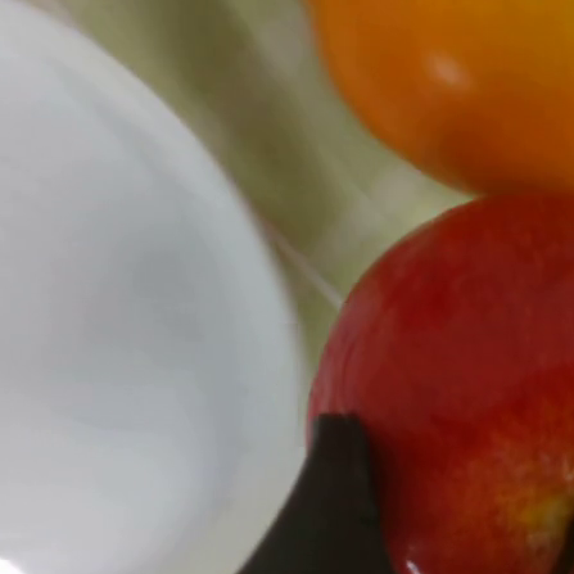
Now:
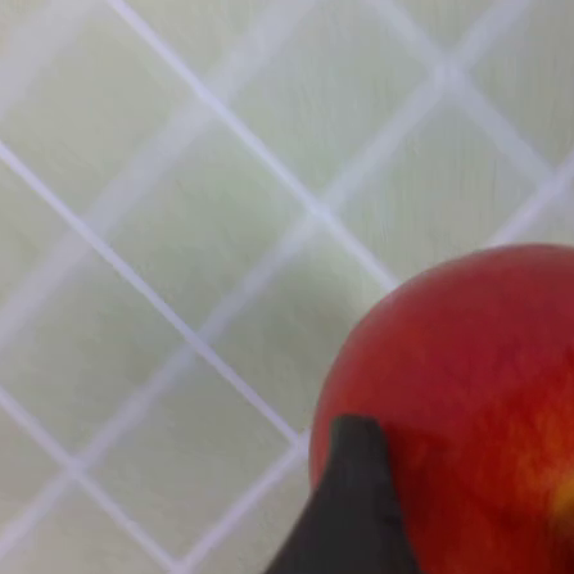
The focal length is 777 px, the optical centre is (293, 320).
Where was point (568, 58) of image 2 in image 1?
out of view
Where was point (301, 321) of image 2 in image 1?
out of view
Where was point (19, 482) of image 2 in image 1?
out of view
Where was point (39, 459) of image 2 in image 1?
out of view
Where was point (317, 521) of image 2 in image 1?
on the gripper
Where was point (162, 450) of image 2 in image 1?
out of view
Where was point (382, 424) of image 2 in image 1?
on the gripper
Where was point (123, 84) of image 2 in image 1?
out of view
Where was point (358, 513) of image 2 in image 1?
on the gripper
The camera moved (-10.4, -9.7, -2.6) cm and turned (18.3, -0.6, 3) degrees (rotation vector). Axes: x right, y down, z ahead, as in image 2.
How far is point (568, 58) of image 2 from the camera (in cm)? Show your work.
Match in image 1: out of view, so can't triangulate
Depth ≈ 20.4 cm
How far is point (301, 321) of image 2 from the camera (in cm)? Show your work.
Match in image 1: out of view, so can't triangulate
Depth ≈ 21.2 cm
